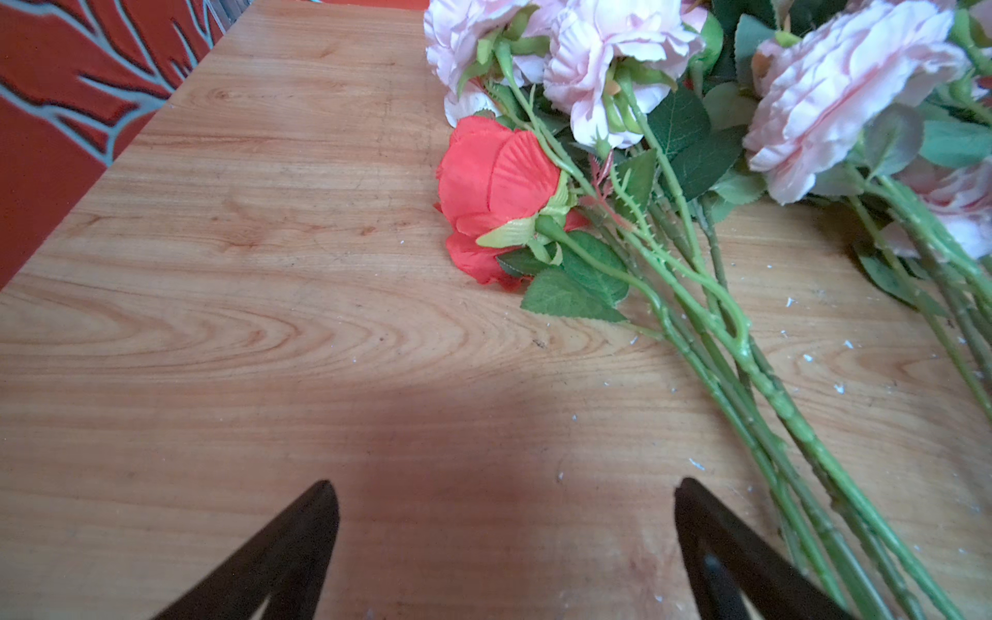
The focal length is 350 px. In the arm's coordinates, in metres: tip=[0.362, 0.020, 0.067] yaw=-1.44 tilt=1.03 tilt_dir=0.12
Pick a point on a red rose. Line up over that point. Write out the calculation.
Red rose: pixel (497, 175)
Spot straight below the gripper: (497, 511)
Offset right in the image ≈ -0.002 m
Offset up in the image ≈ 0.131 m
Image right, in the arm's axes = (cos(yaw), sin(yaw)) = (cos(-1.44), sin(-1.44)) = (0.130, -0.991)
Image up, in the arm's axes = (-sin(yaw), cos(yaw)) = (0.991, 0.130)
Move = offset right · image right + offset up · image up = -0.002 · (0.130, -0.991) + 0.131 · (0.991, 0.130) = (0.130, 0.019) m
Target = tip + move = (0.362, 0.020) + (0.130, 0.019) = (0.492, 0.039) m
Distance to move = √(0.130² + 0.019²) = 0.131 m
Lined up before the move (within 0.02 m)? 0.131 ≥ 0.02, so no
